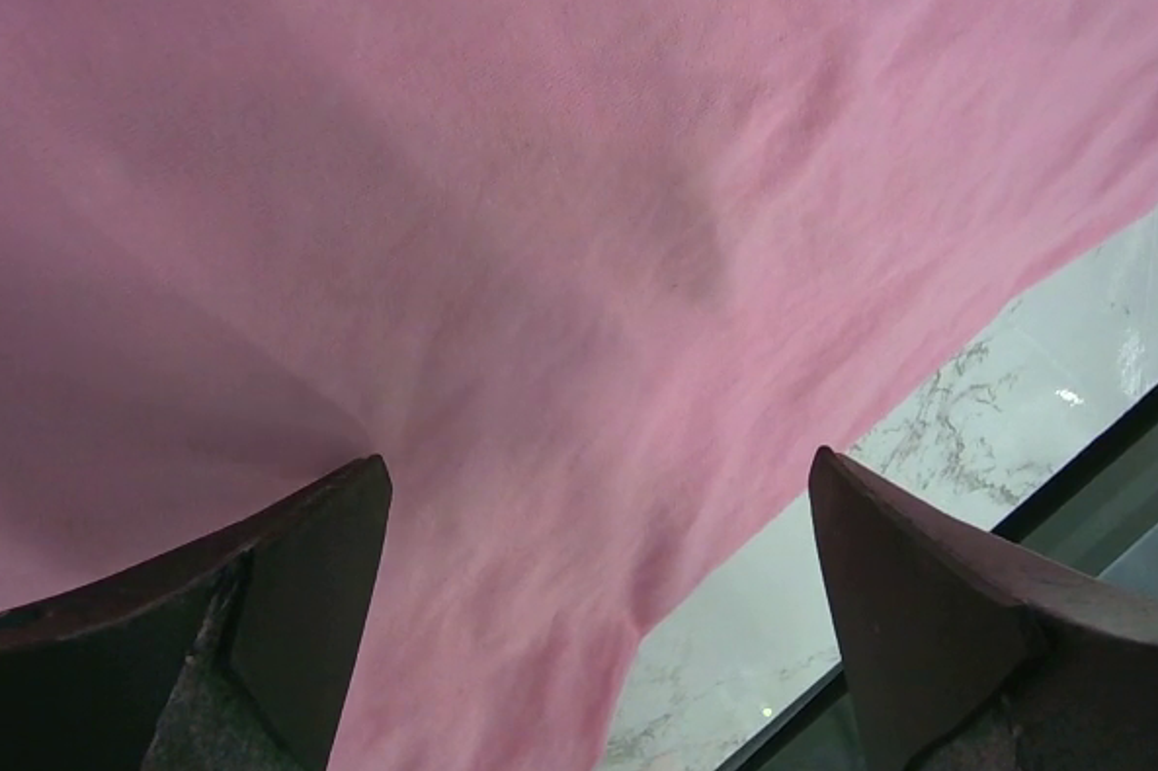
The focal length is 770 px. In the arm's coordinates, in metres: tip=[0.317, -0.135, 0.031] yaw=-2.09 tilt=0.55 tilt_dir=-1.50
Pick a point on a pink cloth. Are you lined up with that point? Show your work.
Pink cloth: pixel (580, 211)
Spot straight below the gripper: (544, 405)
Gap right in the picture ≈ 0.010 m
Gap up in the picture ≈ 0.044 m
Picture right, in the arm's axes = (cos(yaw), sin(yaw)) = (cos(-2.09), sin(-2.09)) = (-0.496, -0.868)
Picture up, in the arm's axes = (-sin(yaw), cos(yaw)) = (0.868, -0.496)
Move = gap right × picture right + gap up × picture up = 0.010 × (-0.496, -0.868) + 0.044 × (0.868, -0.496) = (0.033, -0.031) m
Target = tip + move = (0.317, -0.135) + (0.033, -0.031) = (0.350, -0.166) m
Length of the move = √(0.033² + (-0.031)²) = 0.045 m
Lined up (within 0.02 m)? 0.045 ≥ 0.02, so no
